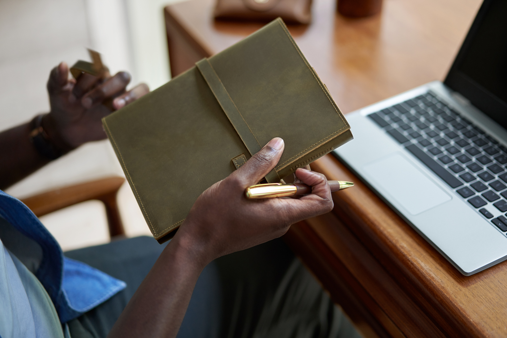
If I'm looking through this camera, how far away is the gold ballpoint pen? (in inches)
19.5 inches.
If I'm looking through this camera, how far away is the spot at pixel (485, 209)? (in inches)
20.9 inches.
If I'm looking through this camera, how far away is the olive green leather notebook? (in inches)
21.6 inches.
